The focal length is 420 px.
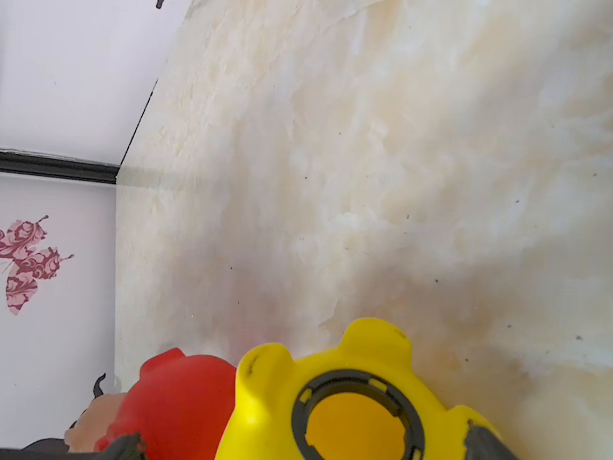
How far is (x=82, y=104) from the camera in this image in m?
0.75

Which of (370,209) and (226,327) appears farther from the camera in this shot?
(226,327)

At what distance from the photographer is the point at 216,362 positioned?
0.30m

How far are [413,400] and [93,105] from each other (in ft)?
2.57

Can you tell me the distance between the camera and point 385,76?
0.23 m

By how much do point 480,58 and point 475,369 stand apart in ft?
0.41

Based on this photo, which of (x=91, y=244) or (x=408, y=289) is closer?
(x=408, y=289)

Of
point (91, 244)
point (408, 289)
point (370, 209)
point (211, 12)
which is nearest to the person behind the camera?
point (408, 289)

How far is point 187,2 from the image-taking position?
0.59 m

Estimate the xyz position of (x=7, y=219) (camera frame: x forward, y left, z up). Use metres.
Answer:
(0.822, 0.590, 0.021)

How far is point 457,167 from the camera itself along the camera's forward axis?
0.19m

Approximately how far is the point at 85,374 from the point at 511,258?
863mm

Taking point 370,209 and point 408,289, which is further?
point 370,209

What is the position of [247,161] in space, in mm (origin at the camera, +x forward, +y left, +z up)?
(371, 53, 57)

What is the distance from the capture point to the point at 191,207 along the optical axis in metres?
0.49

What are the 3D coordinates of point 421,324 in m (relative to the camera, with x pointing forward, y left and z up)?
(0.202, -0.055, -0.041)

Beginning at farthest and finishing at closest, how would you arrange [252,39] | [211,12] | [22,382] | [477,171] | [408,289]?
[22,382] → [211,12] → [252,39] → [408,289] → [477,171]

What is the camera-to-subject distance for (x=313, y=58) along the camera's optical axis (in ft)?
0.96

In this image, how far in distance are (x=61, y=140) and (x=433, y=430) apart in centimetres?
89.7

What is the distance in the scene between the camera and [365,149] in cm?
24.3

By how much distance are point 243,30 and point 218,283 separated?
22.7 cm

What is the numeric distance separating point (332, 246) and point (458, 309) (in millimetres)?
94

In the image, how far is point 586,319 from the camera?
5.69 inches
